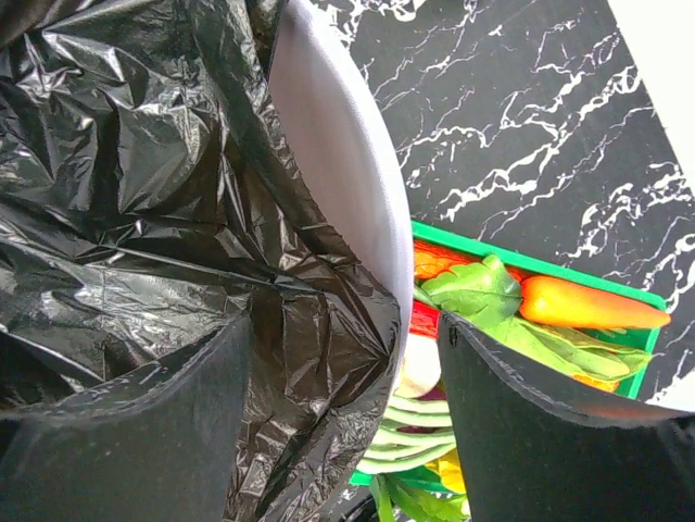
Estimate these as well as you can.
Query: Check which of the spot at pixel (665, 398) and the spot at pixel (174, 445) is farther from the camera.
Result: It would be the spot at pixel (665, 398).
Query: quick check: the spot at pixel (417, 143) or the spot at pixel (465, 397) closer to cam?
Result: That's the spot at pixel (465, 397).
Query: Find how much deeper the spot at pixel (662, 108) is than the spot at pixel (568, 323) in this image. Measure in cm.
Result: About 7.6 centimeters.
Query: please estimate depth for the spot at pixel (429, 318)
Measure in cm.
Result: It's about 39.3 centimeters away.
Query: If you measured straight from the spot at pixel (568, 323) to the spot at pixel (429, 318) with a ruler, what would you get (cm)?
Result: approx 13.9 centimeters
